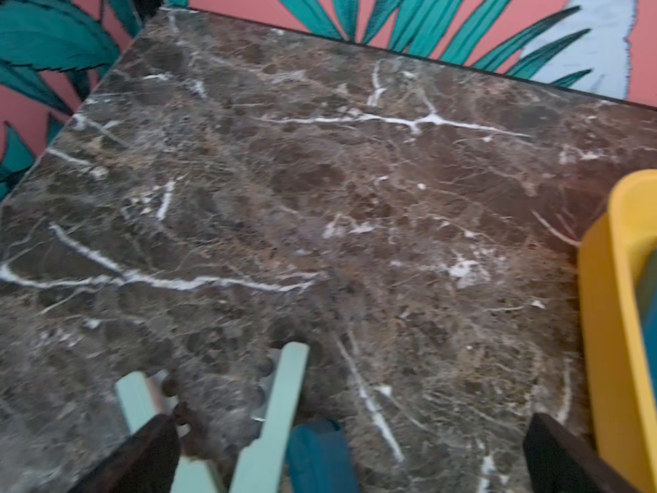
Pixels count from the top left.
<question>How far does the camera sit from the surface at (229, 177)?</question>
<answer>33.9 cm.</answer>
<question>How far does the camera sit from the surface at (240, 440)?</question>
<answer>24.8 cm.</answer>
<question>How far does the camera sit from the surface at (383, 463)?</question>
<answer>24.1 cm.</answer>
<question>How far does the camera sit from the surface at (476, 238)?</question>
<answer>31.1 cm.</answer>
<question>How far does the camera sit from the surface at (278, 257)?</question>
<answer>30.4 cm.</answer>
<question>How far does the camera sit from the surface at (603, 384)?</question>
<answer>23.0 cm.</answer>
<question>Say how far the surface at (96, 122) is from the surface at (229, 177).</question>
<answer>15.2 cm.</answer>
